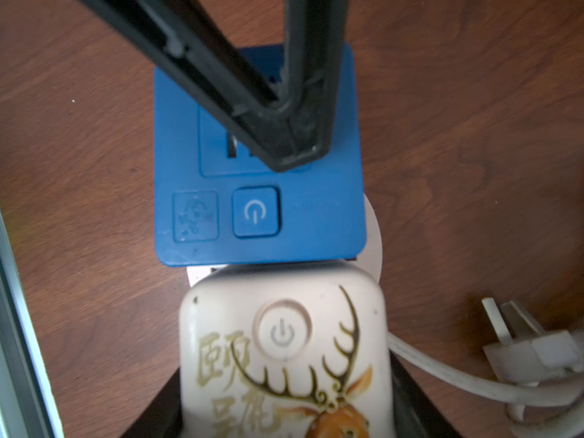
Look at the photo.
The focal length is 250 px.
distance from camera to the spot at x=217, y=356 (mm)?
62mm
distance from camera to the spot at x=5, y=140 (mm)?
166mm
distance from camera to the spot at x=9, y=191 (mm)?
164mm
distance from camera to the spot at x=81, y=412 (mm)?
157mm
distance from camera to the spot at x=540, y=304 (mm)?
135mm
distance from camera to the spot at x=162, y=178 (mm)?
77mm
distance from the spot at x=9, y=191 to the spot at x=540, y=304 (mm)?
332mm
